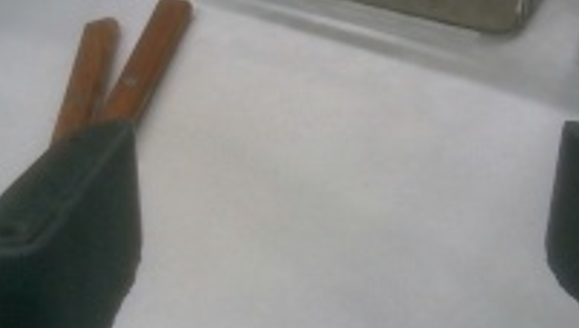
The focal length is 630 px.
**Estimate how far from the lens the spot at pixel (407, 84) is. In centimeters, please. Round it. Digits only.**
24

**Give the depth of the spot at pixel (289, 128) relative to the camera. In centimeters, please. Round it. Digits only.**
24

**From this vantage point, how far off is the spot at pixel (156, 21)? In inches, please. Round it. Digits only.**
11

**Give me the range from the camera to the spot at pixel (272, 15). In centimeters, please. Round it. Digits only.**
29

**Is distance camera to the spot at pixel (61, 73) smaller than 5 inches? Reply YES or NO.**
NO.

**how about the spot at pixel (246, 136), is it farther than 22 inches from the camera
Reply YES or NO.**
NO.

